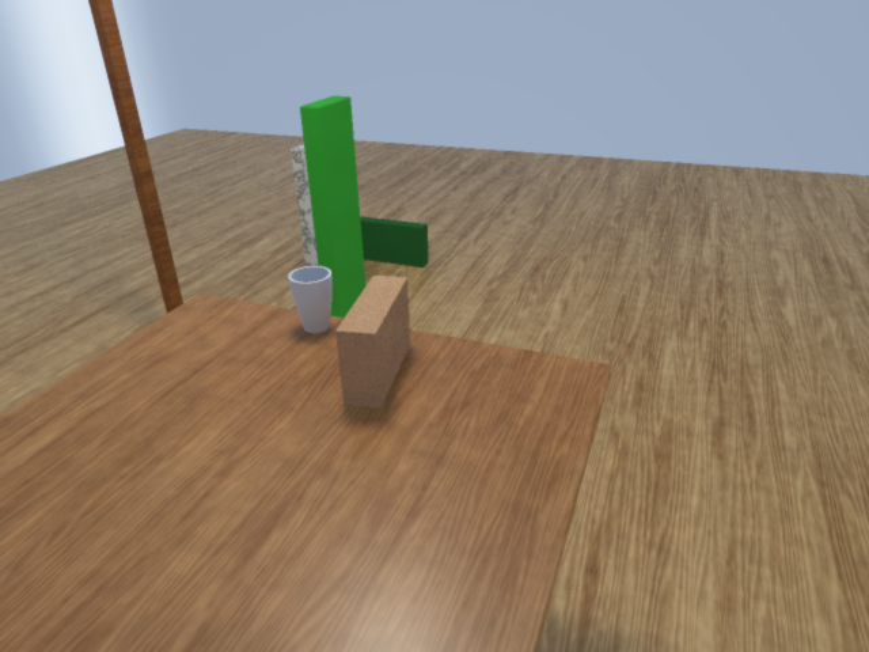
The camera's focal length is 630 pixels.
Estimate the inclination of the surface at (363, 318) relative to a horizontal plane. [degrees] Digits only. 0
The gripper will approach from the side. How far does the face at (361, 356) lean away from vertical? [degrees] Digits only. 0
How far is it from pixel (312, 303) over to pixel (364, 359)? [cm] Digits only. 29
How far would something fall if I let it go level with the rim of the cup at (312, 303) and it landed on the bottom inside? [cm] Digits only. 12
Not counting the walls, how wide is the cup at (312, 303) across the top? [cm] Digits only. 8
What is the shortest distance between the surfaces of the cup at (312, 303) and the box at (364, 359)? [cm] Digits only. 11
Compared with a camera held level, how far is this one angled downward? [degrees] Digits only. 29
